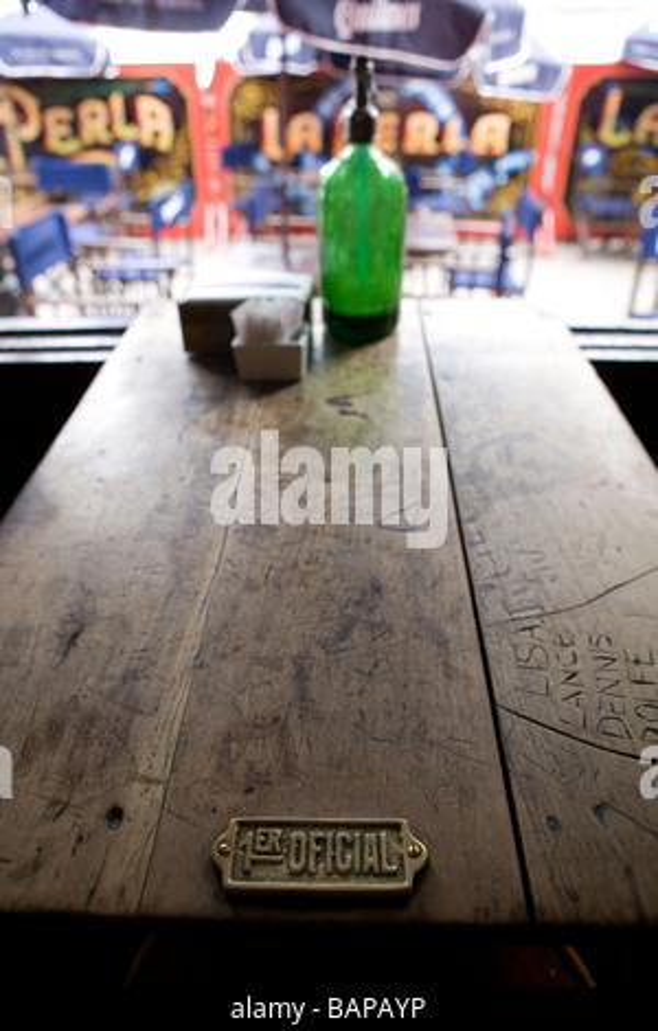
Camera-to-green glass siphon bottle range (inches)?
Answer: 34.6 inches
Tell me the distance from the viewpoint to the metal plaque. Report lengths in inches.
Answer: 17.4 inches
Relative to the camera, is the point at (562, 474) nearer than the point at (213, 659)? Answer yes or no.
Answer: no
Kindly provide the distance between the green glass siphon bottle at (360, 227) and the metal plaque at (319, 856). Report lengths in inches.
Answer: 25.8 inches
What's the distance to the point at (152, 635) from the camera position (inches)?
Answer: 21.4 inches
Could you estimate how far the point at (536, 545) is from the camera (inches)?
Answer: 24.0 inches
